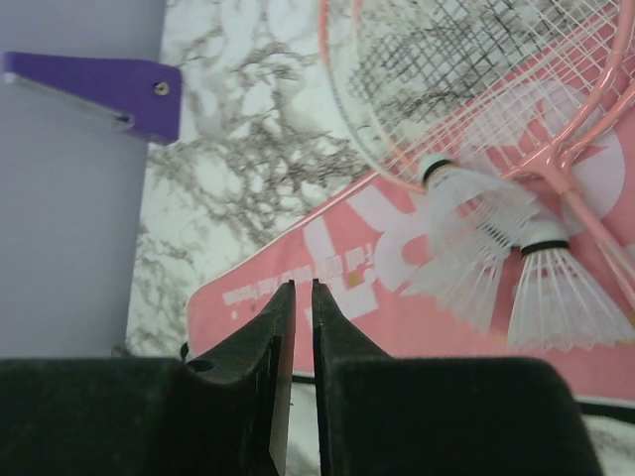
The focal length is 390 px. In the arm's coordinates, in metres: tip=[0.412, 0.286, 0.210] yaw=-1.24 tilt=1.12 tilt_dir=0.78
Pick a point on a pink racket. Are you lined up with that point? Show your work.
Pink racket: pixel (506, 86)
Spot straight below the gripper: (466, 279)
Error right in the image: about 0.029 m
Error up in the image: about 0.132 m
Image right, in the arm's axes = (cos(yaw), sin(yaw)) = (cos(-1.24), sin(-1.24)) = (0.325, -0.946)
Image up, in the arm's axes = (-sin(yaw), cos(yaw)) = (0.946, 0.325)
Move = error right * image right + error up * image up = 0.029 * (0.325, -0.946) + 0.132 * (0.946, 0.325) = (0.134, 0.015) m
New position = tip + move = (0.412, 0.286) + (0.134, 0.015) = (0.546, 0.301) m
Length of the move = sqrt(0.134^2 + 0.015^2) = 0.135 m
Lined up (within 0.02 m)? 0.135 >= 0.02, so no
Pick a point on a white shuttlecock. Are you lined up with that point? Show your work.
White shuttlecock: pixel (481, 212)
Spot straight below the gripper: (466, 279)
Error right in the image: about 0.017 m
Error up in the image: about 0.044 m
Image right, in the arm's axes = (cos(yaw), sin(yaw)) = (cos(-1.24), sin(-1.24)) = (0.325, -0.946)
Image up, in the arm's axes = (-sin(yaw), cos(yaw)) = (0.946, 0.325)
Move = error right * image right + error up * image up = 0.017 * (0.325, -0.946) + 0.044 * (0.946, 0.325) = (0.047, -0.002) m
New position = tip + move = (0.412, 0.286) + (0.047, -0.002) = (0.459, 0.284) m
Length of the move = sqrt(0.047^2 + (-0.002)^2) = 0.047 m
Lined up (within 0.02 m)? 0.047 >= 0.02, so no
